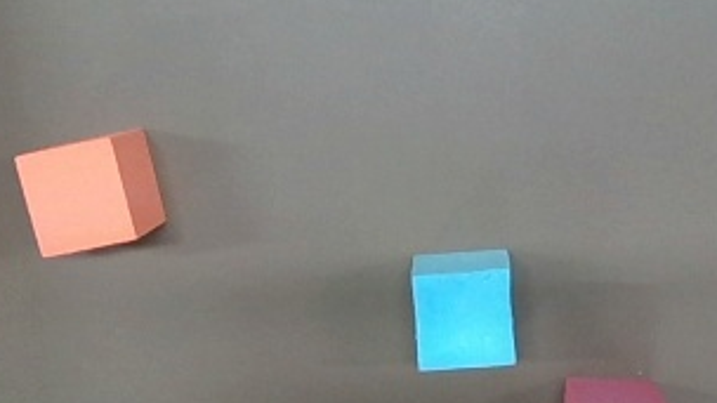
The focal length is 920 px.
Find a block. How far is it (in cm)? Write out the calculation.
Position in the image: (93, 192)
Edge pixels: (29, 209), (153, 179)
Apparent size = sqrt((153 - 29)^2 + (209 - 179)^2) = 128 px
Real size ≈ 7.4 cm
Depth = focal length * real size / apparent size = 920 * 7.4 / 128 = 53.2 cm
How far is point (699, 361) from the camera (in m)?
0.61
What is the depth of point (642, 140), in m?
0.58
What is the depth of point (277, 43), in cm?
57.1
